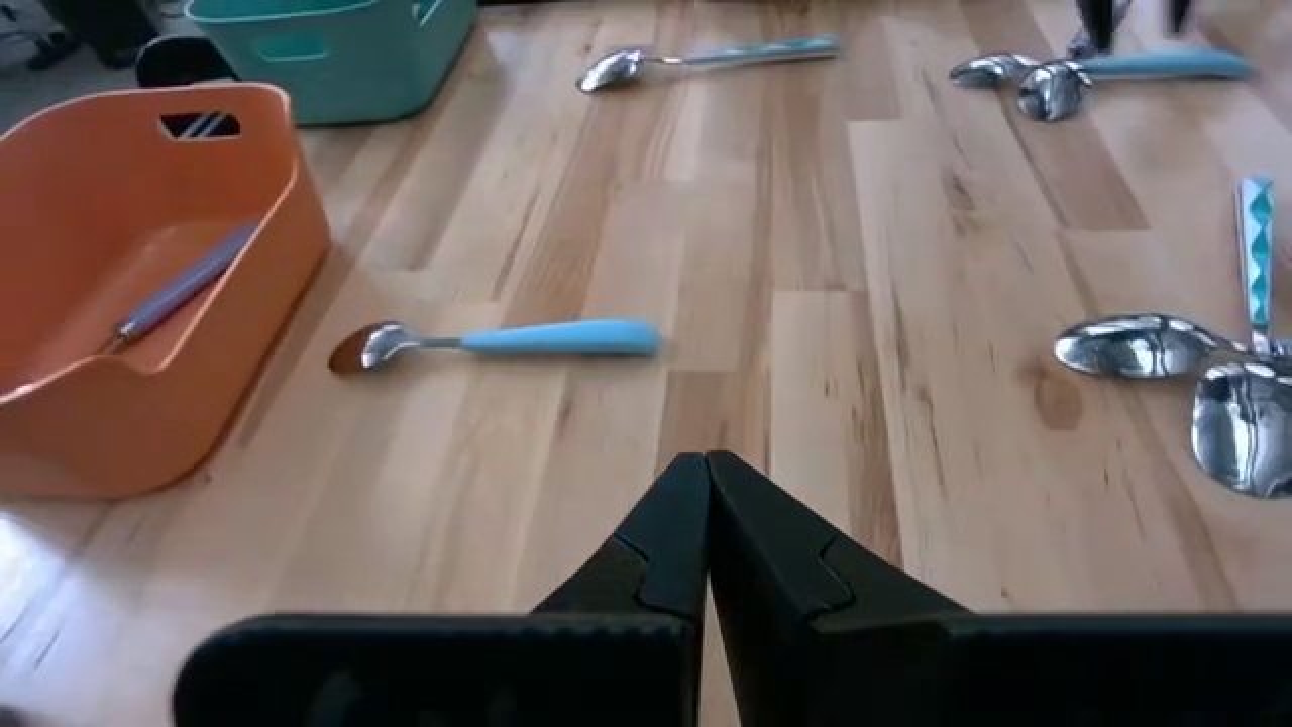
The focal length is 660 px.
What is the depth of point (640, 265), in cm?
32.7
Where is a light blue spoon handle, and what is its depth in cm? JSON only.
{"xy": [608, 336], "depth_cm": 28.4}
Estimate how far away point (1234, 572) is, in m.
0.205
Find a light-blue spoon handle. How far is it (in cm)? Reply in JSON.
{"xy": [818, 47], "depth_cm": 43.7}
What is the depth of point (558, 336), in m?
0.287
